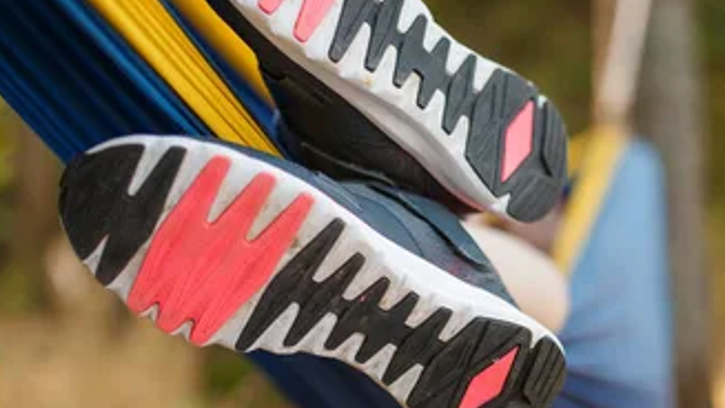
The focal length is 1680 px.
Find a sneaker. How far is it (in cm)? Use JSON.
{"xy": [313, 278], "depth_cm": 84.5}
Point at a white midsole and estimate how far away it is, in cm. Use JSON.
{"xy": [344, 247], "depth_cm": 84.1}
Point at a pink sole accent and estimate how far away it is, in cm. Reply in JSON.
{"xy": [213, 253], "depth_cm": 82.1}
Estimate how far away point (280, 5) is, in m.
0.872
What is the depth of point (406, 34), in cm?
91.6
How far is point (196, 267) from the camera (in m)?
0.823
